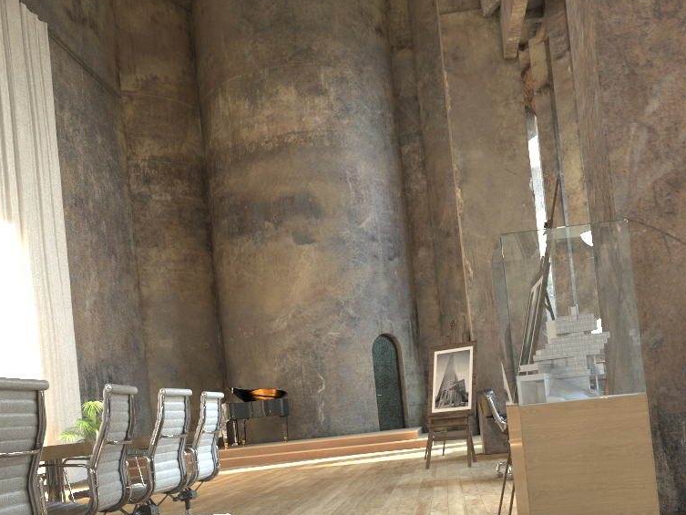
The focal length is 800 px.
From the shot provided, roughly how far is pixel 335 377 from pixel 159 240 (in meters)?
5.50

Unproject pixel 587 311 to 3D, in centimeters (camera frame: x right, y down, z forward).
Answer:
(1728, 374, 5622)

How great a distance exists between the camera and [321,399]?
1808 cm

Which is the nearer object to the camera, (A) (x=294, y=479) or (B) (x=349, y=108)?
(A) (x=294, y=479)

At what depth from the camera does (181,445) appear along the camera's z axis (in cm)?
486

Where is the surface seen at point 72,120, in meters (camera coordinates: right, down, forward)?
(-5.46, -2.70, 17.15)

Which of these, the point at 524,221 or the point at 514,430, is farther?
the point at 524,221

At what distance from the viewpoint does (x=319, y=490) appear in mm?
8240

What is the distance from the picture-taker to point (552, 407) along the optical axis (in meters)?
3.66

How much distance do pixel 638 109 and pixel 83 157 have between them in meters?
14.5

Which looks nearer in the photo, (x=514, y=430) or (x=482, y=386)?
(x=514, y=430)

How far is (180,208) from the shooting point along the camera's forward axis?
20363mm

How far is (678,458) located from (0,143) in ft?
40.3

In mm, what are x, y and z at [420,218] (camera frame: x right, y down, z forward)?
(1957, -962, 20557)

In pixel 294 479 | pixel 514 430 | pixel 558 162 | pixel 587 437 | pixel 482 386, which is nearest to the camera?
pixel 587 437

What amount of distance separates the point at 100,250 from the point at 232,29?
6368 mm

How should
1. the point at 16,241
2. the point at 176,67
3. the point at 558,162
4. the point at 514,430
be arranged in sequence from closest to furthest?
the point at 514,430, the point at 558,162, the point at 16,241, the point at 176,67

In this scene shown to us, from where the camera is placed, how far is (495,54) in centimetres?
1225

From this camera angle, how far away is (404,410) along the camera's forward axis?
1889cm

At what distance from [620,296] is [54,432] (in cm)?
4706

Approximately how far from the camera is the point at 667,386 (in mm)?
4479

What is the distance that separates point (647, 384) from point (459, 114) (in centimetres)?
814

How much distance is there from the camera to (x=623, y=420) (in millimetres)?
3605
